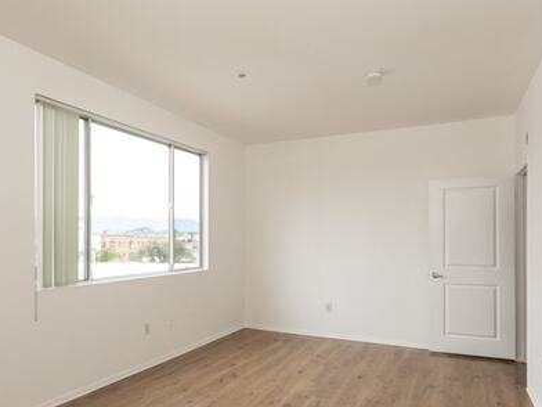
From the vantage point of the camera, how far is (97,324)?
12.1 feet

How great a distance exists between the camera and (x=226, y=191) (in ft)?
19.6

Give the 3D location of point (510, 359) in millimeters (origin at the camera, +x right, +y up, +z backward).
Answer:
(2612, -1710, -4736)

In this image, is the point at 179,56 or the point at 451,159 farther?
the point at 451,159

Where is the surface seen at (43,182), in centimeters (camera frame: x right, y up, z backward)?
(-179, 17, -330)

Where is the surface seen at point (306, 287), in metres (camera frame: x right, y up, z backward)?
(0.48, -1.18, -5.98)

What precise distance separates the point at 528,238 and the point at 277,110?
8.84ft

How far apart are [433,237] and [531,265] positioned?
152 centimetres

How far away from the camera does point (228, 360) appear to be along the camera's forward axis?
15.0 feet

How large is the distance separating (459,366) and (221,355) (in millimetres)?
2568

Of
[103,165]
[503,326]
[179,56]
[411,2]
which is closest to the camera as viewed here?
[411,2]

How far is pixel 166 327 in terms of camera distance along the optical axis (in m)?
4.56

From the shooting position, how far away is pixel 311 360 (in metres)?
4.66

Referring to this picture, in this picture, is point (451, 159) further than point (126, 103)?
Yes

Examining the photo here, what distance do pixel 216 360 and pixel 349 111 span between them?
10.1 ft

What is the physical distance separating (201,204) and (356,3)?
3469mm

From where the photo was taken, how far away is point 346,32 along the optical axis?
3.00 metres

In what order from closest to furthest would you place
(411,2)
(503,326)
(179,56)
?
(411,2)
(179,56)
(503,326)

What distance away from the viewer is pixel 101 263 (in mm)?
3882

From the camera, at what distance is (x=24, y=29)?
2.88 metres

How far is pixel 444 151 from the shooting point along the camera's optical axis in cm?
536

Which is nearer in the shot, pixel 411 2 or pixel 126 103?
pixel 411 2

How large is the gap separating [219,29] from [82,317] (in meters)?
2.54
